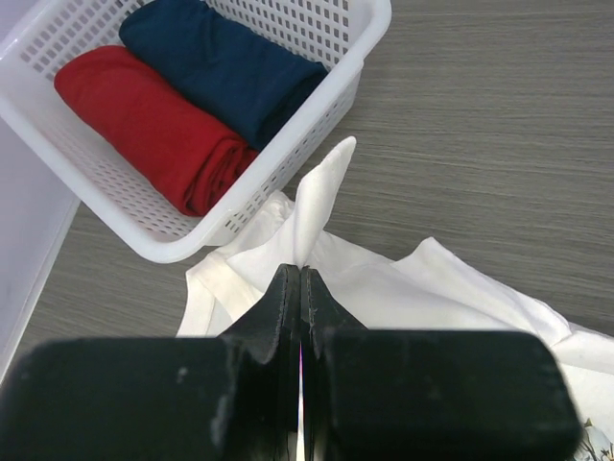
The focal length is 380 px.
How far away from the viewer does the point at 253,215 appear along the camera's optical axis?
1.077ft

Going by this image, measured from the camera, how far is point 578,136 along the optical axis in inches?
12.21

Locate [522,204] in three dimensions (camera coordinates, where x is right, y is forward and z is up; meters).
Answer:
(0.174, 0.303, 0.023)

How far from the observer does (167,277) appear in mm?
365

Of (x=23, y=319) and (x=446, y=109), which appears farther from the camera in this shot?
(x=23, y=319)

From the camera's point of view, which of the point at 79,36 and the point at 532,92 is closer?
the point at 532,92

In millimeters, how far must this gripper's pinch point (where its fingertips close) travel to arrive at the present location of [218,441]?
118

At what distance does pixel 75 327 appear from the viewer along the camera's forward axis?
1.222 ft

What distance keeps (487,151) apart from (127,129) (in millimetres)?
330

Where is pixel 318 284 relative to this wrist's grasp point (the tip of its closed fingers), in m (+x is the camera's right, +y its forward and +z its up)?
(0.007, -0.026, 0.001)

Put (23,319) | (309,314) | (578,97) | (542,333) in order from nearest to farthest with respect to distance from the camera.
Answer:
(309,314), (542,333), (578,97), (23,319)

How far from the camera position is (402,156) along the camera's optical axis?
0.344 m

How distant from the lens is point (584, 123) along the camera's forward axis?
31.2 cm

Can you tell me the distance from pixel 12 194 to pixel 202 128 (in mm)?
250

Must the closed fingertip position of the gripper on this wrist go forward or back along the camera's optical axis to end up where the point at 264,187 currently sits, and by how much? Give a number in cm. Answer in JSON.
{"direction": "forward", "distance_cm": 14.7}

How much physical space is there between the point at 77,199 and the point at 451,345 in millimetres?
484

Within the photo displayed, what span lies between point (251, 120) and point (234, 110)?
2.1cm

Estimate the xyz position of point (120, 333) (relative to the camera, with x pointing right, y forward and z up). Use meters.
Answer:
(-0.179, 0.358, -0.097)

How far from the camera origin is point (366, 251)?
0.319 metres

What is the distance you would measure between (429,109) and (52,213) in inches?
16.87

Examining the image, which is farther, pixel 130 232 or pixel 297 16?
pixel 297 16

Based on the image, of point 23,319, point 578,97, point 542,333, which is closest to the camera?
point 542,333

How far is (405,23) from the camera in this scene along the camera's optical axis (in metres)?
0.394

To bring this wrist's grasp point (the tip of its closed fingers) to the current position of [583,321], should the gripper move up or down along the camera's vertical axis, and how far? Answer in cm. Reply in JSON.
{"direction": "down", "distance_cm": 4.5}

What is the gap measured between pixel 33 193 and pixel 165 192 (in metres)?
0.203

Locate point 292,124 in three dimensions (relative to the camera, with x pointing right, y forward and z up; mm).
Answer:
(-11, 256, 74)

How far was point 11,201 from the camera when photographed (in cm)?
40.9
